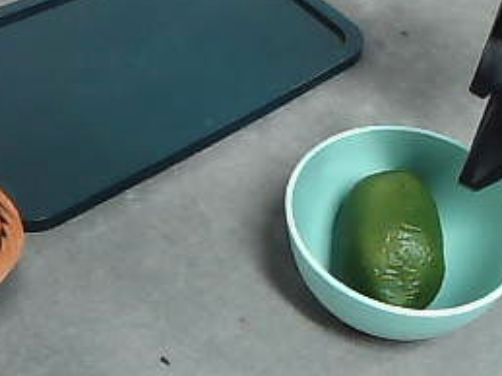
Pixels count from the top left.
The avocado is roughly 5.6 cm across.
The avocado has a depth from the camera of 43.3 cm.
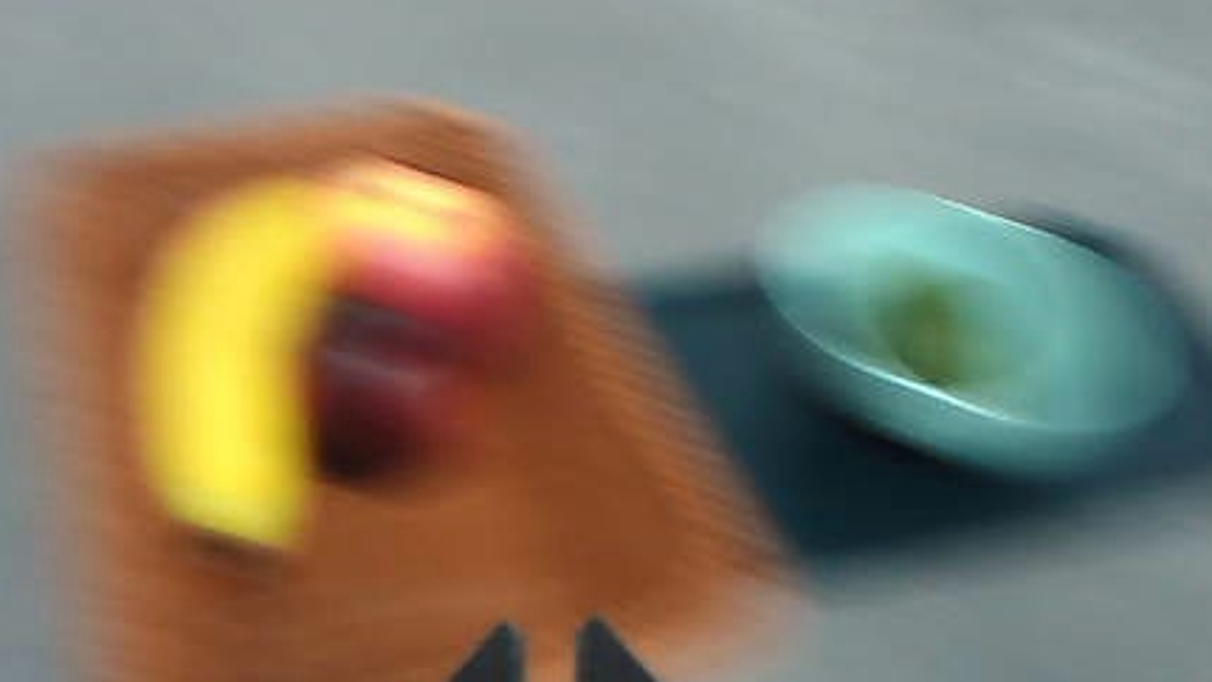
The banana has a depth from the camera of 49.4 cm.
